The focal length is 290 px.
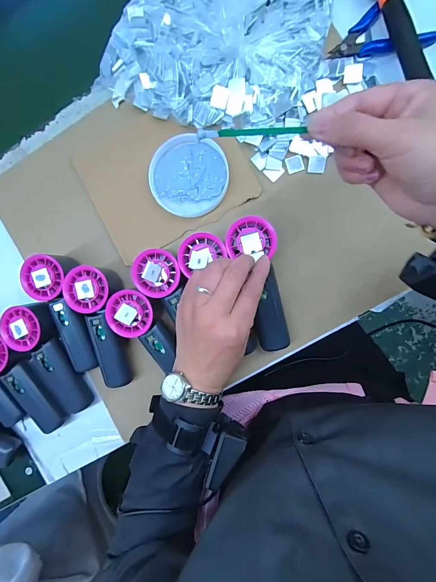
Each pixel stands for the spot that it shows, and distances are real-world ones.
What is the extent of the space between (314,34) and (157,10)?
0.20 meters

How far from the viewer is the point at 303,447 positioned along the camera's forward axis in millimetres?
231

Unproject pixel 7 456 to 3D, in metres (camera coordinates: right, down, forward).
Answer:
(-0.294, 0.230, 0.411)

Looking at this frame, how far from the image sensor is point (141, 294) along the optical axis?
0.35 m

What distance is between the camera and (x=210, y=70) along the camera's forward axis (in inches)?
13.78

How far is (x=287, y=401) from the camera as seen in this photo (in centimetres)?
36.9

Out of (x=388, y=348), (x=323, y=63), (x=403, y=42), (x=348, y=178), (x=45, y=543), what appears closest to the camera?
(x=348, y=178)

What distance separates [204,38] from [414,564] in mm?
495

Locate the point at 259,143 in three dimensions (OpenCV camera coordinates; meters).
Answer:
(0.052, -0.186, 0.373)

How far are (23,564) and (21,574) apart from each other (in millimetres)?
12

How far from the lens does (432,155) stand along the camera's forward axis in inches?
7.76

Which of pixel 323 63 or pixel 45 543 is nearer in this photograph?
pixel 323 63

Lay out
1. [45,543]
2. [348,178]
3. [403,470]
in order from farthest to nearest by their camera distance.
[45,543]
[348,178]
[403,470]

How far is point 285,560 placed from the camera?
169 mm

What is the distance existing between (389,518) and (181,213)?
350mm

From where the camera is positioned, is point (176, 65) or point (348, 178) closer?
point (348, 178)

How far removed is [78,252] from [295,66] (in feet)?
1.17

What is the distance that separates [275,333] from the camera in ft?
1.16

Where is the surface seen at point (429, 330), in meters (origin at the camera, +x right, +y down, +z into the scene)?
(0.742, 0.139, 1.032)

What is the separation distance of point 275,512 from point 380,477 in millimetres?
72

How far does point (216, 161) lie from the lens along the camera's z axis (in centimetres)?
38.0

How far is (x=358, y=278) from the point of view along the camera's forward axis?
417 millimetres
